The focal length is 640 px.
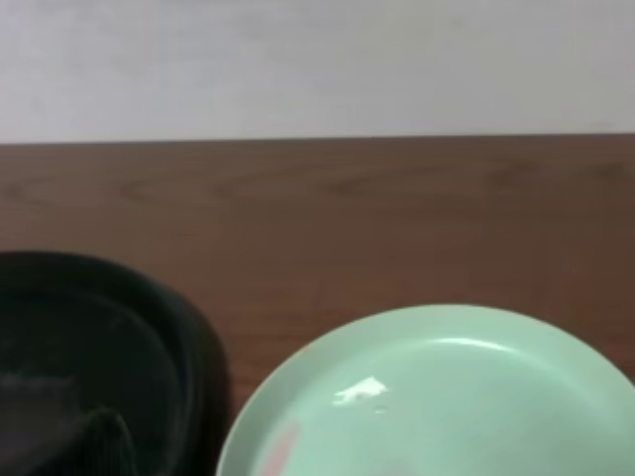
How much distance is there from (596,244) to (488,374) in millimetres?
161

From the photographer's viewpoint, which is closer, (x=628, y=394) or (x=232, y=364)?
(x=628, y=394)

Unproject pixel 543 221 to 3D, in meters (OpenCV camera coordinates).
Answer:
(0.168, -0.012, 0.454)

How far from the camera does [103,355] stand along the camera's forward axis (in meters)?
0.392

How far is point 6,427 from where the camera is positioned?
35.6cm

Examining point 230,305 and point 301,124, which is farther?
point 301,124

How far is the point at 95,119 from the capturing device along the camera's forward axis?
0.682 metres

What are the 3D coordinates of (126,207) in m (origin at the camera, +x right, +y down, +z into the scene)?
(-0.153, -0.026, 0.559)

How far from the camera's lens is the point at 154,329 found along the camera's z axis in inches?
15.64

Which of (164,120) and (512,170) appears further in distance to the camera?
(164,120)

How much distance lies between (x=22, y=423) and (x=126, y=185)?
27.6cm

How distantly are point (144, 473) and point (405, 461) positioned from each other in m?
0.120

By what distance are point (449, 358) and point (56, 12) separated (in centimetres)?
50.7

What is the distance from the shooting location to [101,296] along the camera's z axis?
0.437 m

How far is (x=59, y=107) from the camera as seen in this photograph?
684 mm

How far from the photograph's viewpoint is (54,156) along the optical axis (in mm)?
676

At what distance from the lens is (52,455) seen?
8.5 centimetres
